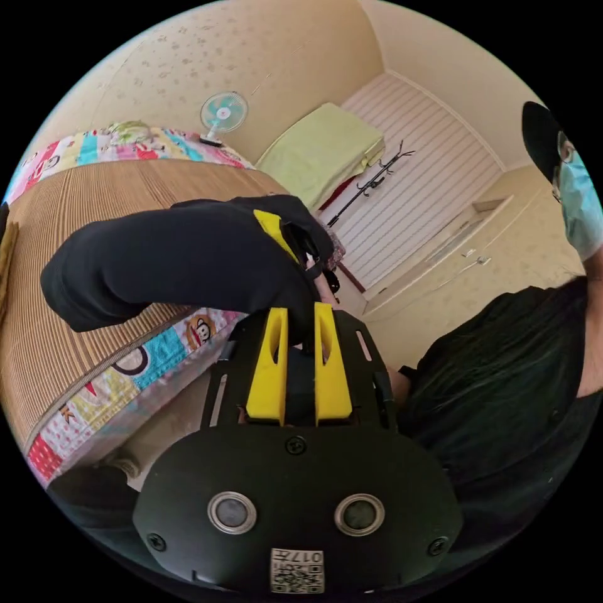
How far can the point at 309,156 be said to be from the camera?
1607 mm

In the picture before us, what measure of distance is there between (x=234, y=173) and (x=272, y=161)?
134.0 centimetres

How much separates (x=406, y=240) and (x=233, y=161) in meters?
2.088

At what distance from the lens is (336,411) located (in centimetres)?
6.2

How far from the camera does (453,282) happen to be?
93.9cm

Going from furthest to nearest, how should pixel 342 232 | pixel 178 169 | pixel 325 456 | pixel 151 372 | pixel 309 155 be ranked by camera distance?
pixel 342 232 > pixel 309 155 > pixel 178 169 > pixel 151 372 > pixel 325 456

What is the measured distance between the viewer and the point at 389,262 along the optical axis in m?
2.139

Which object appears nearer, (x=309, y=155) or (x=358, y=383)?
(x=358, y=383)

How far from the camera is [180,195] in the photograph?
44.9 centimetres

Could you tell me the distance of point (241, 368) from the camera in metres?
0.076

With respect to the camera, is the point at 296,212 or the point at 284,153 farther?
the point at 284,153

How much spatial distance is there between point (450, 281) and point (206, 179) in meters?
1.569

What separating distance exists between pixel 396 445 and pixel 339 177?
7.619 feet

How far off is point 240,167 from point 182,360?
127.4cm

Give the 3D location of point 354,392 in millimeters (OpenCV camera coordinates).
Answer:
(21, 36, 69)

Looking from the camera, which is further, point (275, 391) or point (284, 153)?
point (284, 153)

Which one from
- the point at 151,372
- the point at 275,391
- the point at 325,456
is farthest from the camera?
the point at 151,372

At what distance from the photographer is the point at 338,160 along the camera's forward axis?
5.122 feet

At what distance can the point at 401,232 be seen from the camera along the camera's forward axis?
1.948 m

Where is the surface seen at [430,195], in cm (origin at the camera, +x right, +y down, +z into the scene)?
(160.5, -143.0, 162.9)

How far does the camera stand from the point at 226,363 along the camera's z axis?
0.078m

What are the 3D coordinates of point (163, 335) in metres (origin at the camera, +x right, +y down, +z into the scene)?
(-0.271, 0.052, 0.275)

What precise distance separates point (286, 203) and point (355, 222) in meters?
1.730
